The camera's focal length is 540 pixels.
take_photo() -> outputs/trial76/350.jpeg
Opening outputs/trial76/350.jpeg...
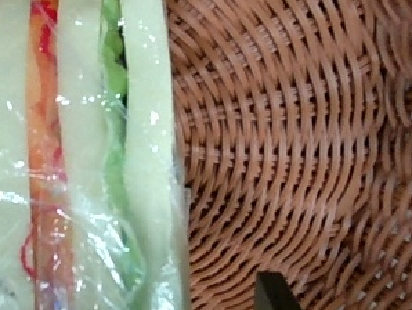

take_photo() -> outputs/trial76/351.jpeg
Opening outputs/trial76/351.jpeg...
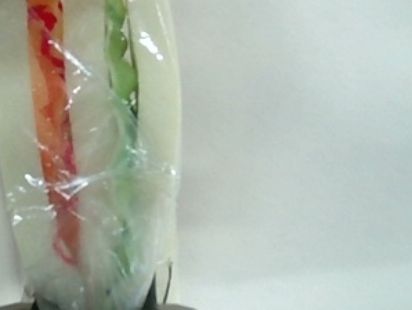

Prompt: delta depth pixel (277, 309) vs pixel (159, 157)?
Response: Approx. 0.140 m.

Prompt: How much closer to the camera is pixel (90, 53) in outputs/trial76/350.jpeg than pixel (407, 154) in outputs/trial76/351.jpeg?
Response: 0.109 m.

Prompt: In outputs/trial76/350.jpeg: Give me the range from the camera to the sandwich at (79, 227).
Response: Approx. 0.126 m.

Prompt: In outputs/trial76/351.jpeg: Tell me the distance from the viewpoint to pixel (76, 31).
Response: Approx. 0.139 m.

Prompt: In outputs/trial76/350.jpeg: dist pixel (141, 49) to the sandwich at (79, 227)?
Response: Approx. 0.051 m.

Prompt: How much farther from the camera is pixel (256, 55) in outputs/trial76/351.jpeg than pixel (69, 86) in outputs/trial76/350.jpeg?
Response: 0.085 m.

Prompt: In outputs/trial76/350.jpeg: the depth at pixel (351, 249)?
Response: Approx. 0.209 m.

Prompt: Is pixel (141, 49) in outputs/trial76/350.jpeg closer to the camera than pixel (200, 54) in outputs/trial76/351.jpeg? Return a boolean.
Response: True

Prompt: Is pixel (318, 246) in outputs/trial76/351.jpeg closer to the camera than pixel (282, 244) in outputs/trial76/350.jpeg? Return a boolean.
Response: False

